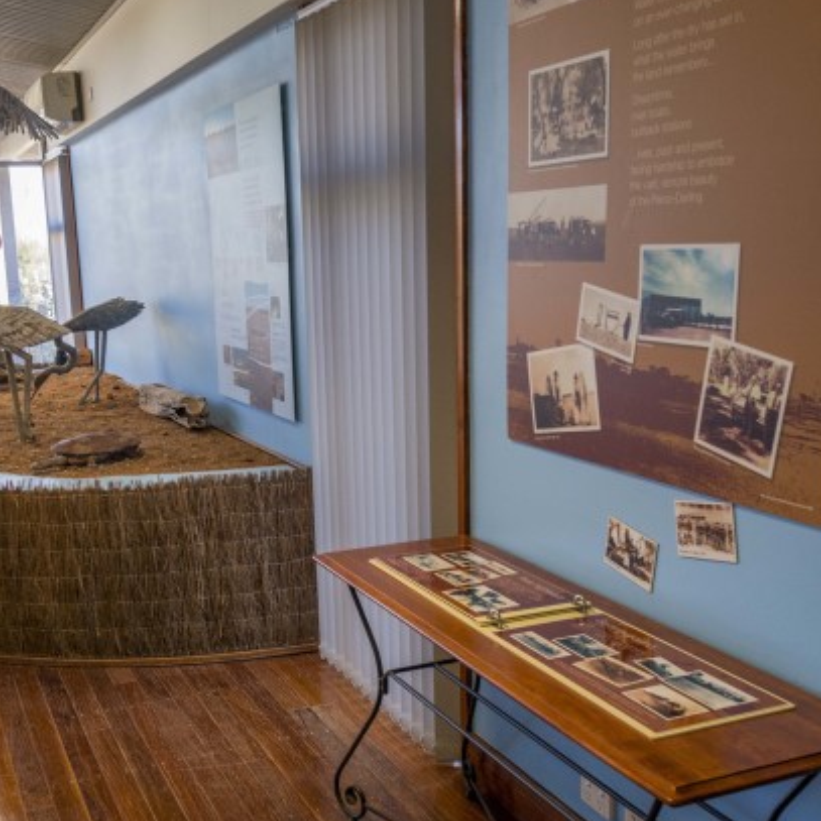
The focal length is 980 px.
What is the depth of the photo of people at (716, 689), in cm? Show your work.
Endpoints: (665, 679), (756, 701)
Actual span ≈ 16.5 cm
Span in the image = √((756 − 665)² + (701 − 679)²) = 94 px
Depth = focal length × actual span / span in the image = 980 × 16.5 / 94 = 172.0 cm
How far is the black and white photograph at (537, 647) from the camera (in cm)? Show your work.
Endpoints: (515, 632), (564, 658)
Actual span ≈ 10.8 cm
Span in the image = √((564 − 515)² + (658 − 632)²) = 55 px
Depth = focal length × actual span / span in the image = 980 × 10.8 / 55 = 192.4 cm
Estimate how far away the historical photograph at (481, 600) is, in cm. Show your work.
Endpoints: (442, 594), (519, 605)
Actual span ≈ 17.4 cm
Span in the image = √((519 − 442)² + (605 − 594)²) = 78 px
Depth = focal length × actual span / span in the image = 980 × 17.4 / 78 = 218.6 cm
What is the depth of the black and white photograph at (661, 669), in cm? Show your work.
Endpoints: (634, 662), (688, 672)
Actual span ≈ 10.2 cm
Span in the image = √((688 − 634)² + (672 − 662)²) = 55 px
Depth = focal length × actual span / span in the image = 980 × 10.2 / 55 = 181.7 cm
